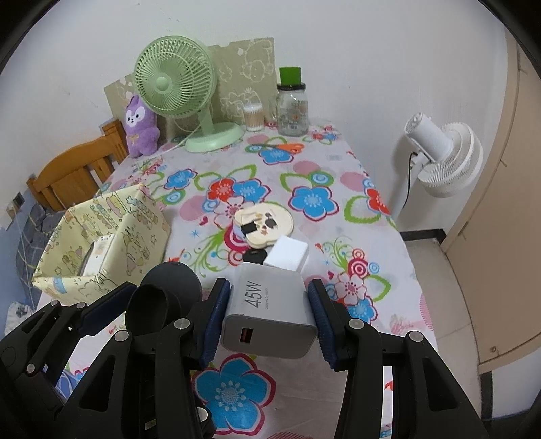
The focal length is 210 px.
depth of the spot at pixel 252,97 0.544m
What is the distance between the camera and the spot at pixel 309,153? 0.434m
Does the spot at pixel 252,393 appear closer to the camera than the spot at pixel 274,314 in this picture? no
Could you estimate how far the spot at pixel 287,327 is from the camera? 0.089m
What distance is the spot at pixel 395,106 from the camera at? 0.521m
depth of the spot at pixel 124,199 0.251m
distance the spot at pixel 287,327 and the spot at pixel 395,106 0.770m
